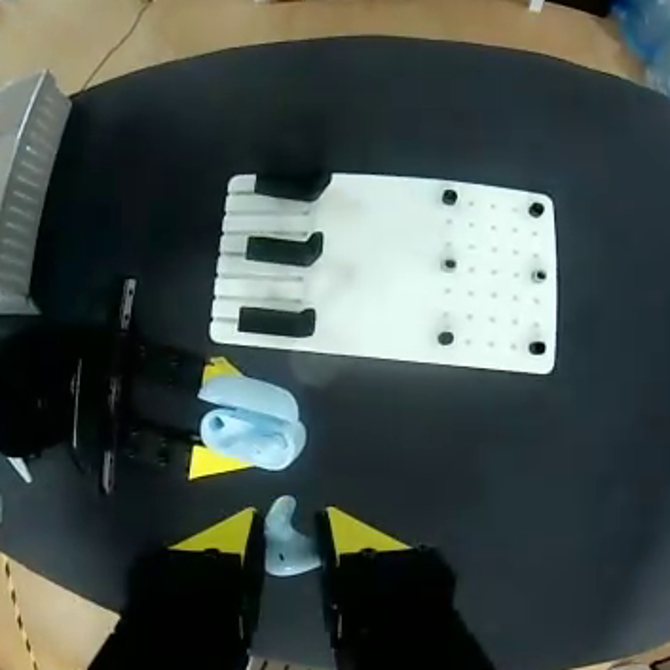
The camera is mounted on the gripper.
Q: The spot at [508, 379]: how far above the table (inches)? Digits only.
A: 0.0
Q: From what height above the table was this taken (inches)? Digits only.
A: 12.9
